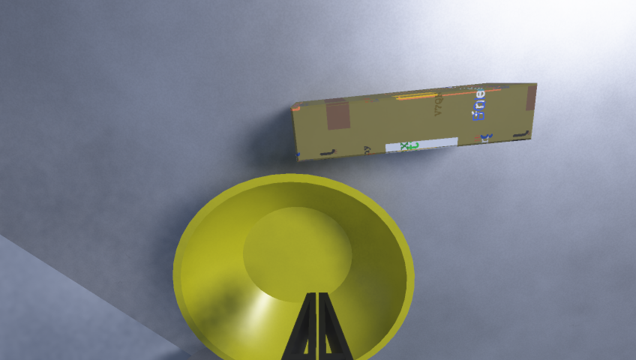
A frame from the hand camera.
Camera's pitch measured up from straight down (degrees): 18
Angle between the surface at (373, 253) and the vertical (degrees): 43
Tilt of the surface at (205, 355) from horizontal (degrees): 90
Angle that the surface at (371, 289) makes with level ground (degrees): 47
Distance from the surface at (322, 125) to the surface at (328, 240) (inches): 3
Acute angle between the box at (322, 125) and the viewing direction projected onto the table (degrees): 86
